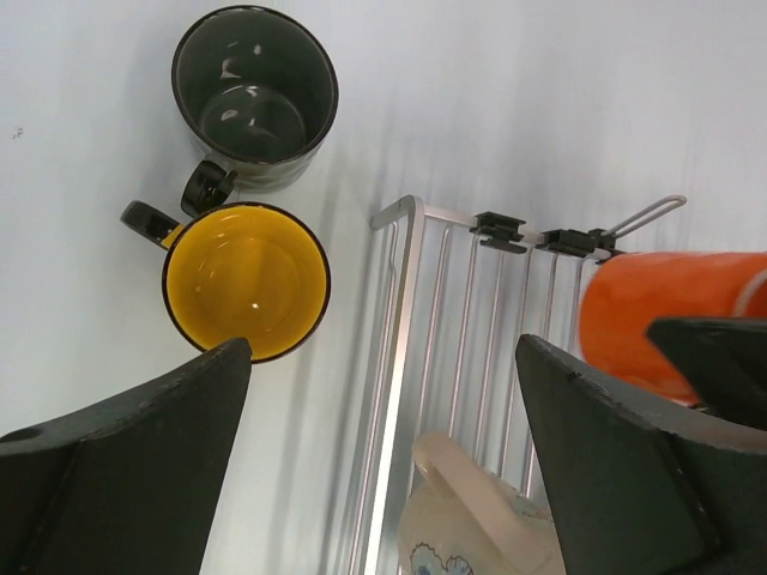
depth at the dark cup at pixel (254, 77):
316 mm
gripper advance to level with the dish rack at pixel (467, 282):
165 mm
forward distance from fingertips along the gripper's axis to the orange cup at pixel (638, 288):
81 mm
